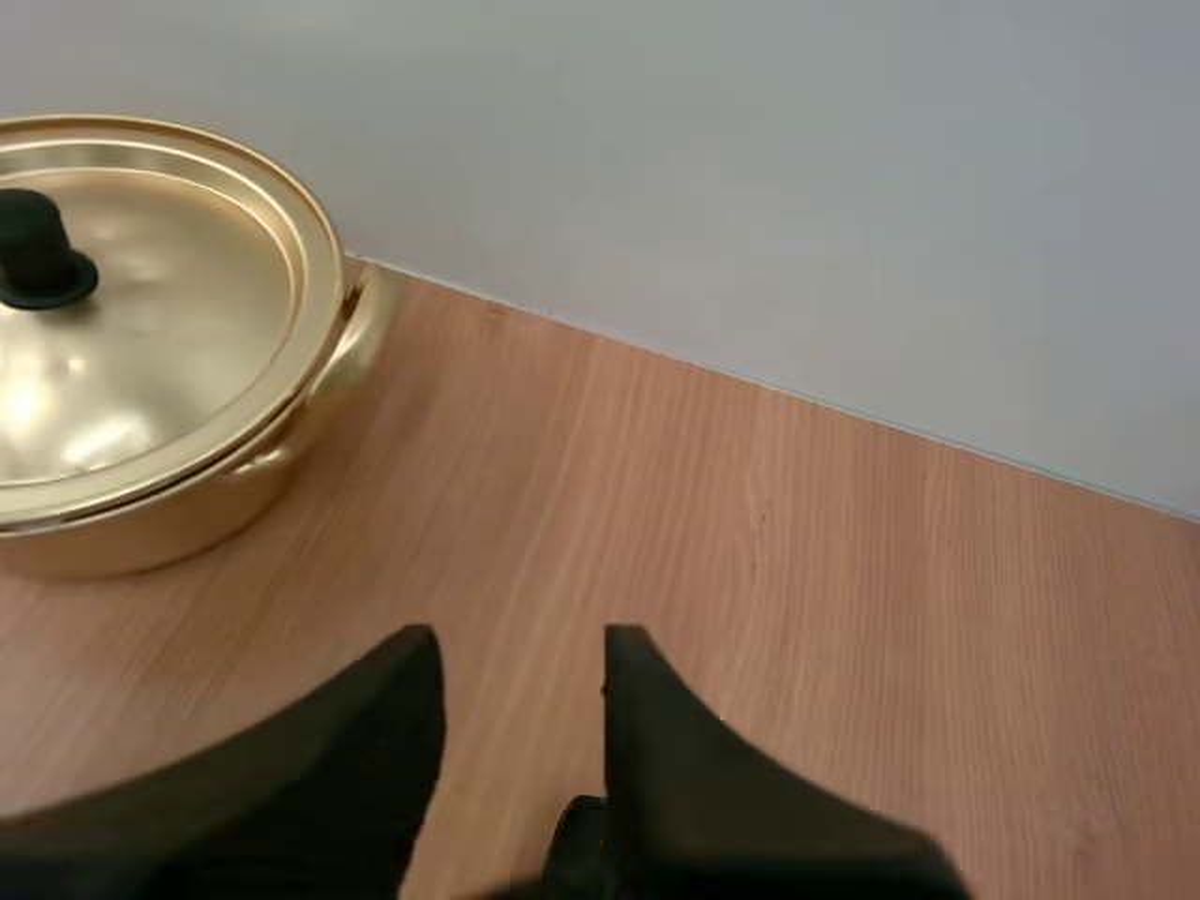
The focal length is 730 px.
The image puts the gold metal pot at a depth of 224 mm.
